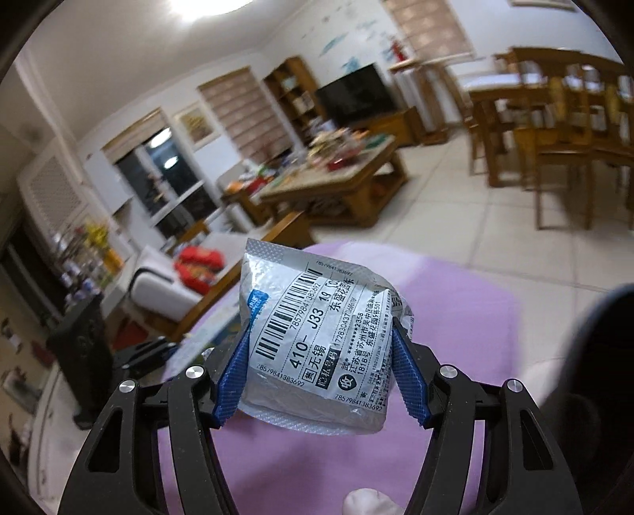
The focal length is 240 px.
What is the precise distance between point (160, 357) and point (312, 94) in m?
4.230

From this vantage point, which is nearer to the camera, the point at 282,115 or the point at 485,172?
the point at 485,172

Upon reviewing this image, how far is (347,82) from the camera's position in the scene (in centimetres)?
277.3

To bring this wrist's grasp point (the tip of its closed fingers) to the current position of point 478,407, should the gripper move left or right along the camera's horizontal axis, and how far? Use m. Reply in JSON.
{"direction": "right", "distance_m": 0.052}

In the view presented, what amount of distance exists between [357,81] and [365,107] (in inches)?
16.78

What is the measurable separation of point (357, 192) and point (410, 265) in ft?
4.976

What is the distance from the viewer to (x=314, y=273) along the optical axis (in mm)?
126

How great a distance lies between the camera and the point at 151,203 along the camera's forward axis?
287.6 centimetres

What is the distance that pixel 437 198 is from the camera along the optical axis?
1696 mm

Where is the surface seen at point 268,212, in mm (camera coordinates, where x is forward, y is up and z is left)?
(2811, 624, 585)

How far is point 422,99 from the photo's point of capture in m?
2.452

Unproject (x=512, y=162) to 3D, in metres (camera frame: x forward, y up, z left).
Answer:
(1.533, 0.920, -1.736)

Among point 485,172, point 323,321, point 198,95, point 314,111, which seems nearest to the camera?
point 323,321

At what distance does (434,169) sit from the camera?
2.053 m

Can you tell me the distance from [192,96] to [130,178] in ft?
5.264

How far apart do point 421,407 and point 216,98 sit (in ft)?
14.560

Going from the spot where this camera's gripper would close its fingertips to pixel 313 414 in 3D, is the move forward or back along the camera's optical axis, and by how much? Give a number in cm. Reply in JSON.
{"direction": "back", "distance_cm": 4.1}

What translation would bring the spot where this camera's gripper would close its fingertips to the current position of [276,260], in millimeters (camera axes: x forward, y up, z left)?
(2, 39, 23)

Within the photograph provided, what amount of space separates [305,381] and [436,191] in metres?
2.056

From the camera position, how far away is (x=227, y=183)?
11.029 ft

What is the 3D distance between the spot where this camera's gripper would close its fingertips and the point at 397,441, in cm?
14.2

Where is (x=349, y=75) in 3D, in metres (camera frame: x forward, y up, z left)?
(2.664, 2.662, -0.442)

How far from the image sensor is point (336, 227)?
2101 mm

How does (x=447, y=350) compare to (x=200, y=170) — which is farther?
(x=200, y=170)

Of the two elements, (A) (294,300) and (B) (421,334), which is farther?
(B) (421,334)

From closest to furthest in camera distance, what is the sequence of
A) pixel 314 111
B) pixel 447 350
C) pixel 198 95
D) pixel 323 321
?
pixel 323 321, pixel 447 350, pixel 198 95, pixel 314 111

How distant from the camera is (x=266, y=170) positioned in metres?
3.283
